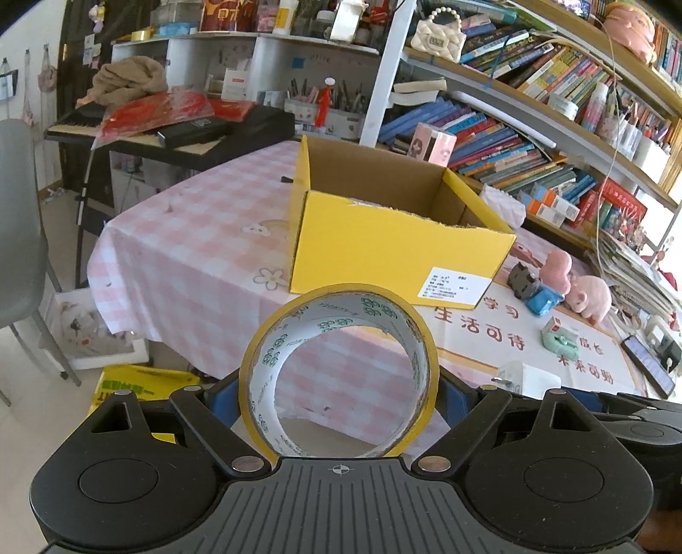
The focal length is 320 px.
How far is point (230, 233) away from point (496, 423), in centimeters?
38.2 cm.
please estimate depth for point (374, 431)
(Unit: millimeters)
390 mm.
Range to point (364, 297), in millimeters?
132 mm.
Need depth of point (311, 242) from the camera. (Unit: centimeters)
28.8 cm.
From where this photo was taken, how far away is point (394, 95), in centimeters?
68.1 cm.
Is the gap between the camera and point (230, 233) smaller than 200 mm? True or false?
False.
